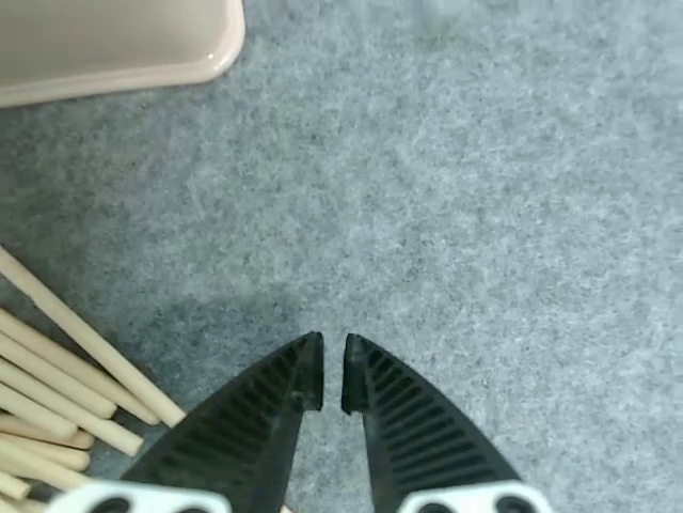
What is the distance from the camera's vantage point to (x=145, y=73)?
0.153 m

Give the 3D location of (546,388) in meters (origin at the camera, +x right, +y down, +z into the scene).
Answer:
(0.060, 0.041, 0.151)

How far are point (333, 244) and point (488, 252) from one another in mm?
50

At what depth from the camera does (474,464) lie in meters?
0.083

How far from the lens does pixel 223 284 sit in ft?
0.497

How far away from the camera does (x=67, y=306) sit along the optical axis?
15.0cm

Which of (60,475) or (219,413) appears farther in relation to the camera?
(60,475)

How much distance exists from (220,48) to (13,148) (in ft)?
0.243

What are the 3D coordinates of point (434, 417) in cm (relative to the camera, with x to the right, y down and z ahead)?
(1.6, 3.2, 9.5)

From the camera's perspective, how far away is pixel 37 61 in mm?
139

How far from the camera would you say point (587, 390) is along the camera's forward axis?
0.151 meters

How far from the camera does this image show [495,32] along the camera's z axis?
0.530ft

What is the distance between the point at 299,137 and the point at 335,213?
0.028m

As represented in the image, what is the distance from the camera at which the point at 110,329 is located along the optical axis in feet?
0.491

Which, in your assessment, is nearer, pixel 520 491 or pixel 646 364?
pixel 520 491

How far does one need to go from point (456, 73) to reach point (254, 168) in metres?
0.074

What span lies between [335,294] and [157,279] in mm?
56

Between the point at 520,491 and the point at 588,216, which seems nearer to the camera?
the point at 520,491

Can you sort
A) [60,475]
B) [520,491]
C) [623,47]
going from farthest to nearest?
[623,47] → [60,475] → [520,491]

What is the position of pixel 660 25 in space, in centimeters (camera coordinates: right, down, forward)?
(10.4, -7.9, 16.3)

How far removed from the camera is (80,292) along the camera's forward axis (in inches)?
5.92

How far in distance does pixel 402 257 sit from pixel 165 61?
96mm

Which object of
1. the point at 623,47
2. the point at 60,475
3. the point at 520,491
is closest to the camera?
the point at 520,491
